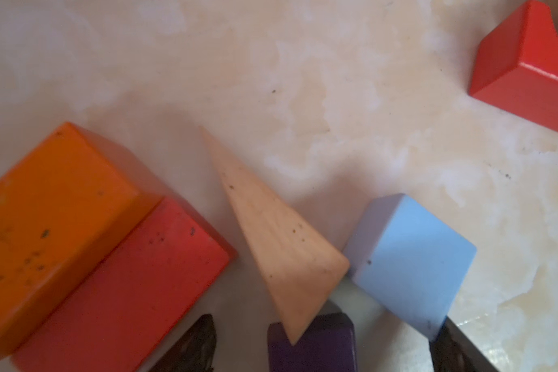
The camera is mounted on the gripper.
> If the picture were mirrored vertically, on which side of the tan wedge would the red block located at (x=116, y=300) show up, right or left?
left
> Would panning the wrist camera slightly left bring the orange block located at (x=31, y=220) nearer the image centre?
yes
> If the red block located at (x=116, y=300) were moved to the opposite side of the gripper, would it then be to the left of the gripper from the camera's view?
no
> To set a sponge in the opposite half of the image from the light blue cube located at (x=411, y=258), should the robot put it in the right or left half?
left
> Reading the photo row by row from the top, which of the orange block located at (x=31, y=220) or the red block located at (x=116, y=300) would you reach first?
the orange block
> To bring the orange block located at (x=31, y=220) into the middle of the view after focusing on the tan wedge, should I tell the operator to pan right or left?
left
